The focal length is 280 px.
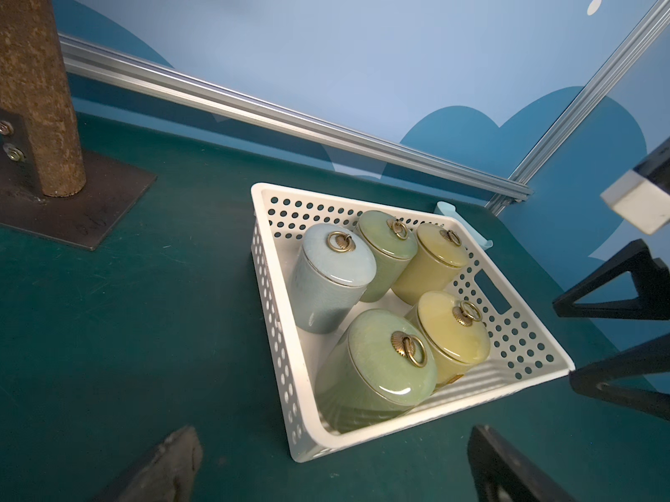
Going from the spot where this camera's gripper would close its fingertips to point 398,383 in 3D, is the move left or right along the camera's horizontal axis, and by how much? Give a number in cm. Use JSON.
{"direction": "right", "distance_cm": 4.4}

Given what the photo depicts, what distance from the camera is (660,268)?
0.216 metres

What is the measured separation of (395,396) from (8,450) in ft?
0.784

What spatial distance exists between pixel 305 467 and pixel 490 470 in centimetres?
18.9

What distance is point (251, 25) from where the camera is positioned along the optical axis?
0.412m

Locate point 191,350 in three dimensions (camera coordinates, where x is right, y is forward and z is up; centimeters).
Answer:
(-12.4, 23.9, -8.1)

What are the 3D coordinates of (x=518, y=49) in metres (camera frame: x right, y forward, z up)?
(0.351, 0.565, 0.358)

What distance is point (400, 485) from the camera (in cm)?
22.8

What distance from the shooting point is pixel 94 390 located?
0.194 m

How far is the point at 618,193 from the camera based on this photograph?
0.598 ft

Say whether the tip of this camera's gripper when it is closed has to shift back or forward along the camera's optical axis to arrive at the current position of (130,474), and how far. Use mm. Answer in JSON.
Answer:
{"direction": "back", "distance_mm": 24}

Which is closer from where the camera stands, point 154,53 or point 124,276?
point 124,276

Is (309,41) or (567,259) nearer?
(309,41)

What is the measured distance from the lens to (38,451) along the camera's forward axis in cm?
16.3

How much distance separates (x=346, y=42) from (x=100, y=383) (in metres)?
0.509

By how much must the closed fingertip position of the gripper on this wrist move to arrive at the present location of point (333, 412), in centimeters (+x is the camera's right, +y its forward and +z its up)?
(-0.1, 13.2, -6.8)

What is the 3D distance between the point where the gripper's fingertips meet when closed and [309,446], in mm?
96

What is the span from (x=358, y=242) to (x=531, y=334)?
10.48 inches

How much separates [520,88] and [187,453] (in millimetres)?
796

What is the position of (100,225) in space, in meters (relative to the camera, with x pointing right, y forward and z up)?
(-0.234, 0.283, 0.023)

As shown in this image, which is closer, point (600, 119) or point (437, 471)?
point (437, 471)

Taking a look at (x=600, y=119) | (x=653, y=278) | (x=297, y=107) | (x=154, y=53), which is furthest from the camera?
(x=600, y=119)

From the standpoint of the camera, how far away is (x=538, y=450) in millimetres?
309

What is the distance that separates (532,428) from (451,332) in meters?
0.208

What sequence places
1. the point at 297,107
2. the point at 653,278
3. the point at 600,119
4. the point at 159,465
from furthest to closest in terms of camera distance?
the point at 600,119, the point at 297,107, the point at 653,278, the point at 159,465

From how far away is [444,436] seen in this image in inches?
10.80

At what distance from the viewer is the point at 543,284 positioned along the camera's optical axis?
0.605m
